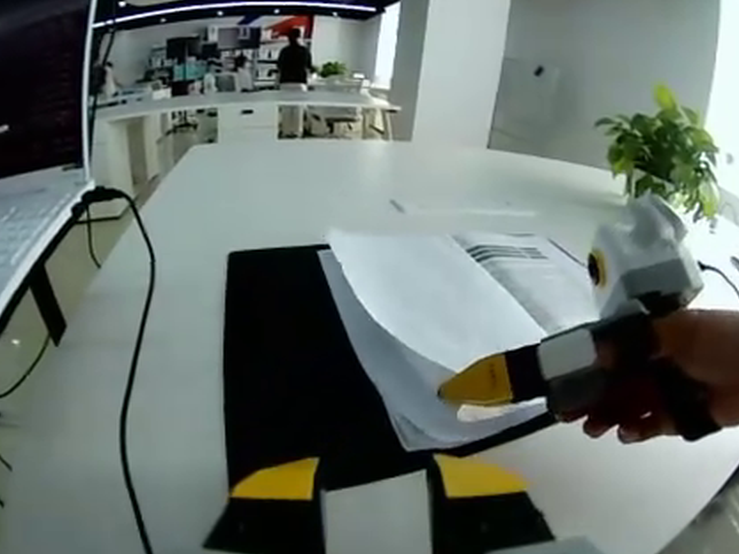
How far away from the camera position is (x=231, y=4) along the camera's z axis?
4993 millimetres

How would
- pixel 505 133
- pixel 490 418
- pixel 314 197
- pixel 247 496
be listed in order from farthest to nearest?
pixel 505 133 → pixel 314 197 → pixel 490 418 → pixel 247 496

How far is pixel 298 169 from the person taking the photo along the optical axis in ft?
2.57

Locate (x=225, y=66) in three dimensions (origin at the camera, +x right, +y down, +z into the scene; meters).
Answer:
(-1.887, -2.786, 4.092)

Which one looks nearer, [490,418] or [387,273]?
[490,418]

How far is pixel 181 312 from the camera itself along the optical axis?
1.111 feet

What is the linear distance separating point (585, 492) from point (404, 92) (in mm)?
3148

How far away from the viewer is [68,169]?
9.82 inches

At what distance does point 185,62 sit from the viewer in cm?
445.4

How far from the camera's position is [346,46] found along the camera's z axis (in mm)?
6235

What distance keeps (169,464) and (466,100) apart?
10.528 ft

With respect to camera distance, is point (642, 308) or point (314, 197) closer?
point (642, 308)

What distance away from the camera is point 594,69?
2.34 metres

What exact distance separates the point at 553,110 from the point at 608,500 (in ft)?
11.42

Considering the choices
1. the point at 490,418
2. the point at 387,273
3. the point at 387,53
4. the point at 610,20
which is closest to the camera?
the point at 490,418

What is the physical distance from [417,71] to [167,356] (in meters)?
2.92

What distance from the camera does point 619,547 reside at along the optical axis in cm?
15.6

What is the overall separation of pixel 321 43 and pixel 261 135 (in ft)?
17.09

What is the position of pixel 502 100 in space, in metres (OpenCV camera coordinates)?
(1.383, -1.873, 3.437)

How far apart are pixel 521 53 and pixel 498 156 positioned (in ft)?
9.52

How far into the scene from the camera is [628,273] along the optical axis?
18.1 centimetres

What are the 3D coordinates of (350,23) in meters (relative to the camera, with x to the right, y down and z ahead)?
(-0.388, -4.838, 5.934)

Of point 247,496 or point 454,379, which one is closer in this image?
point 247,496
